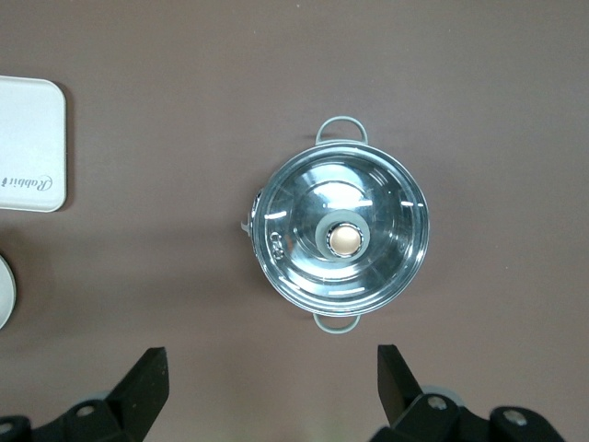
**Do you need to move left to be aligned with the lidded pot located at [342, 238]? (yes/no)**
No.

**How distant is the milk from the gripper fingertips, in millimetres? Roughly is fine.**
Milk not found.

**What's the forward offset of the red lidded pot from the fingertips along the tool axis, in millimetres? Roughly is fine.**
Can't see any red lidded pot.

